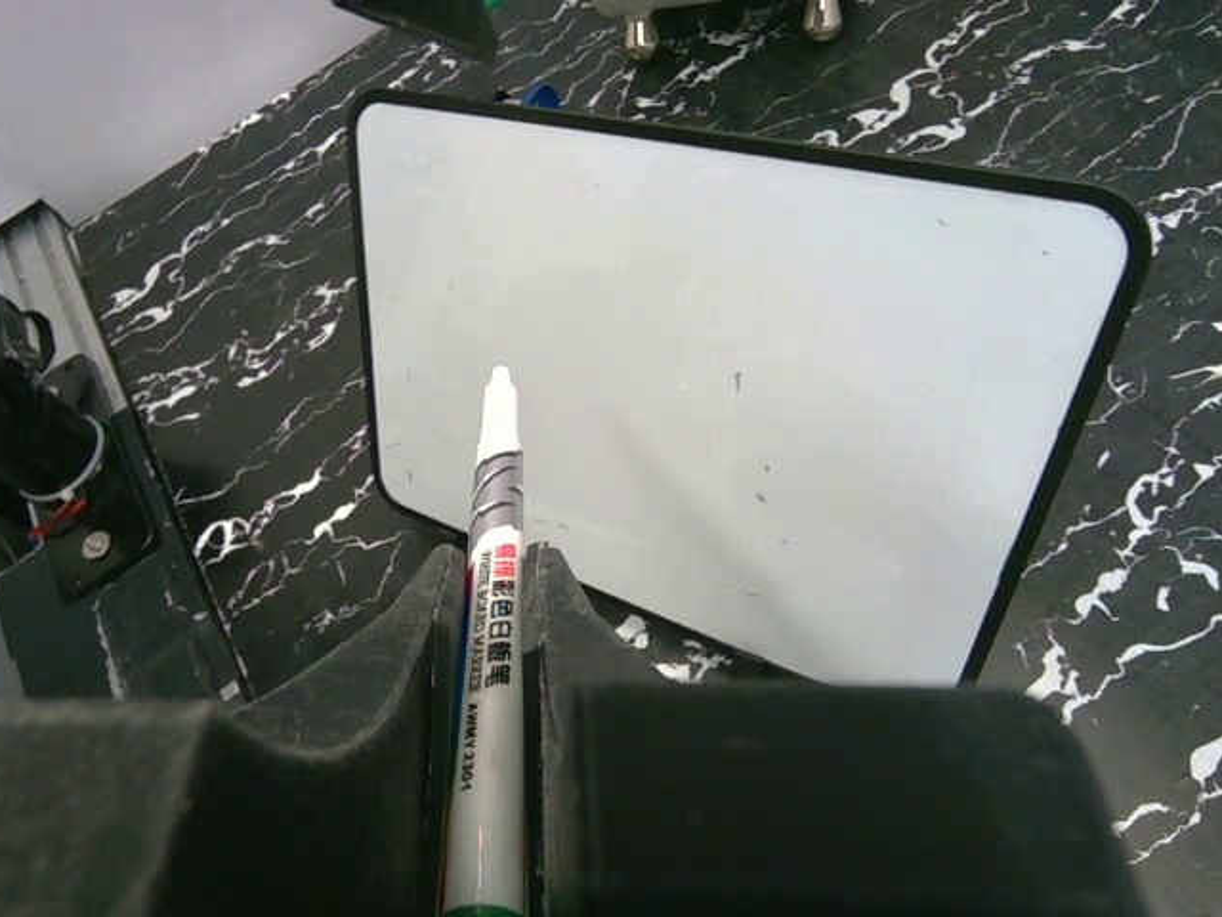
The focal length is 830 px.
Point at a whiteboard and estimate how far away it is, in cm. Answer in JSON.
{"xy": [799, 329], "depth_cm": 28.4}
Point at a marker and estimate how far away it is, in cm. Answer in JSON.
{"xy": [485, 864], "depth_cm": 9.2}
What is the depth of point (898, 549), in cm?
29.8
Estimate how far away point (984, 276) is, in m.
0.246
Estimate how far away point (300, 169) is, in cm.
65.5
